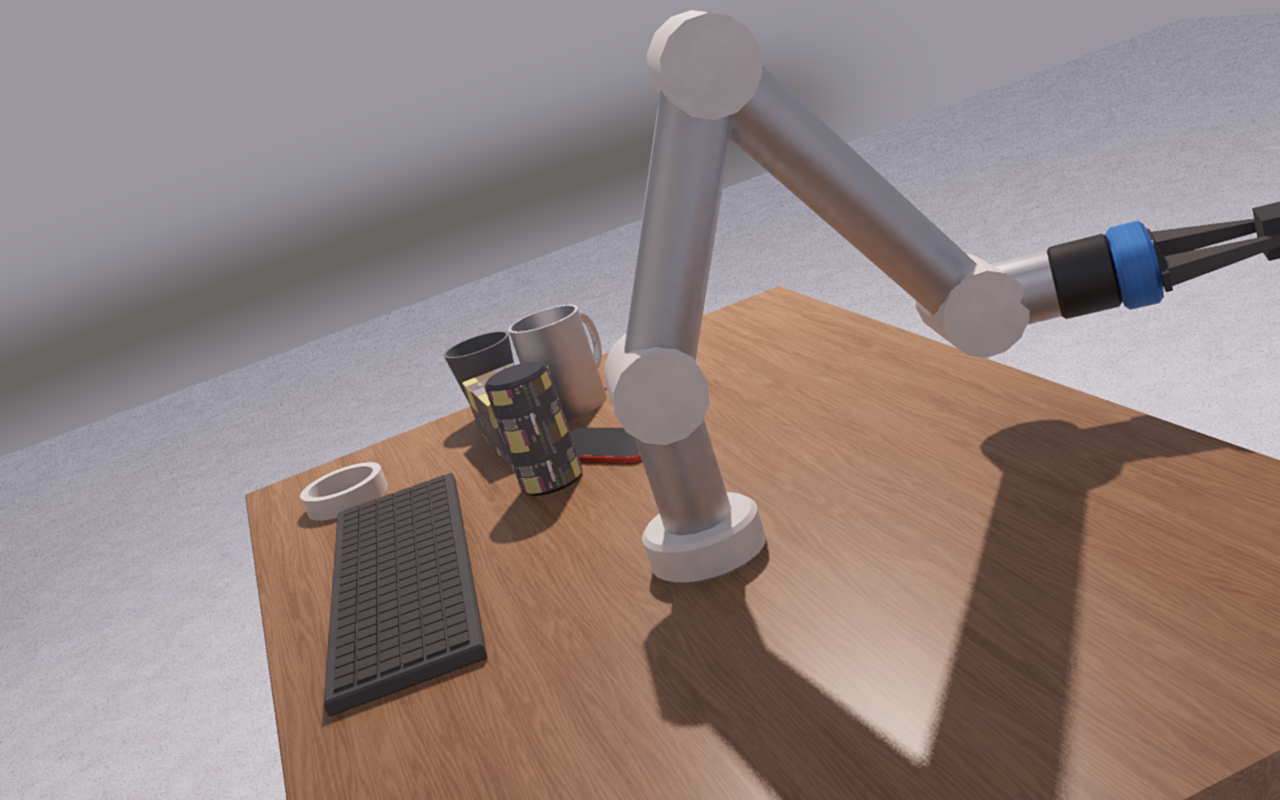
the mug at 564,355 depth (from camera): 1.56 meters
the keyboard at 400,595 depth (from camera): 1.20 meters
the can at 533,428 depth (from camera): 1.35 meters
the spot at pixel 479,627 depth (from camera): 1.11 meters
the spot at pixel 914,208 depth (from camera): 1.11 meters
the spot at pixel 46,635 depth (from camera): 3.49 meters
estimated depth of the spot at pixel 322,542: 1.44 meters
